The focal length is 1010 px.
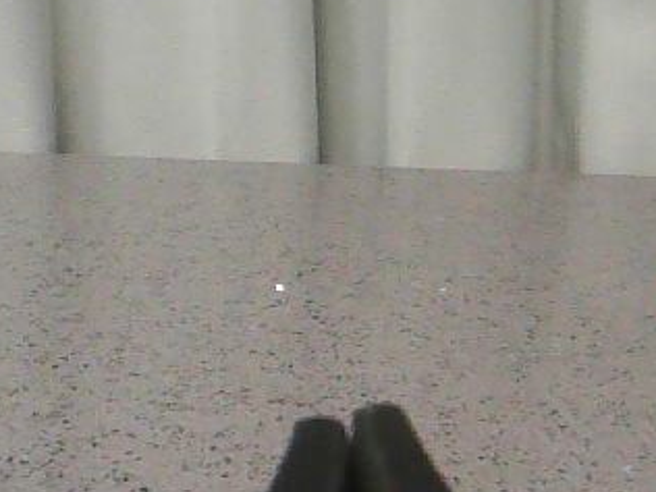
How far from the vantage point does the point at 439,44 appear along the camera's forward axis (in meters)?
0.61

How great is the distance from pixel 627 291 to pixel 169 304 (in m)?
0.20

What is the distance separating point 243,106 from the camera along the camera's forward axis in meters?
0.63

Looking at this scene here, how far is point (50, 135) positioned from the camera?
2.126ft

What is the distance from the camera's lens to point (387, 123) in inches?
25.13

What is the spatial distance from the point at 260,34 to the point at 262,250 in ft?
0.59

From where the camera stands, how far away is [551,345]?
401mm

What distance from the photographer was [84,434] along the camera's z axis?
334 millimetres

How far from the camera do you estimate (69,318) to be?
1.362ft

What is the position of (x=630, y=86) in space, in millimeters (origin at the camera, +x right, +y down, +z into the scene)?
(187, -99, 623)

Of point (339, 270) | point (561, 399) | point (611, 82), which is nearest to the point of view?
point (561, 399)

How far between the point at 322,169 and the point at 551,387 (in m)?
0.29

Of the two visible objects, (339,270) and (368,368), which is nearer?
(368,368)

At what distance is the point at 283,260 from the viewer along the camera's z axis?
0.48 meters

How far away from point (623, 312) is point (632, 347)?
3.5 cm

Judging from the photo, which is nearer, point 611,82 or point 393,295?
point 393,295

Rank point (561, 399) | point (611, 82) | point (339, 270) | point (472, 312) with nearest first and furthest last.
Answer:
point (561, 399)
point (472, 312)
point (339, 270)
point (611, 82)

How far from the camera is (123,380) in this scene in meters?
0.37

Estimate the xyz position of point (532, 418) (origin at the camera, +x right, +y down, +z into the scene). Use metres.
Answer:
(0.070, 0.059, 0.349)

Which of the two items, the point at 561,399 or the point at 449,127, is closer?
the point at 561,399

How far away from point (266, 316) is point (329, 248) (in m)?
0.09

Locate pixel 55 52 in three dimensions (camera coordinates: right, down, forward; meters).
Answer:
(-0.170, -0.121, 0.636)

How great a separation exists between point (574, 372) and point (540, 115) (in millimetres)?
293
